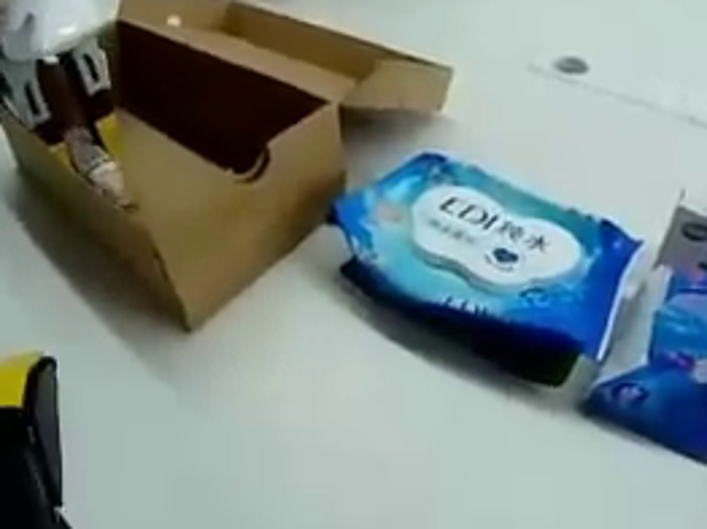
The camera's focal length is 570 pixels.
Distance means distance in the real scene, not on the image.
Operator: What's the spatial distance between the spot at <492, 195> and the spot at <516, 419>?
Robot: 149 mm
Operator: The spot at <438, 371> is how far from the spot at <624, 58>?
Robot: 448 mm
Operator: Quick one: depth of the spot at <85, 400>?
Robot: 314 mm
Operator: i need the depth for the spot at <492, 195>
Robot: 364 mm
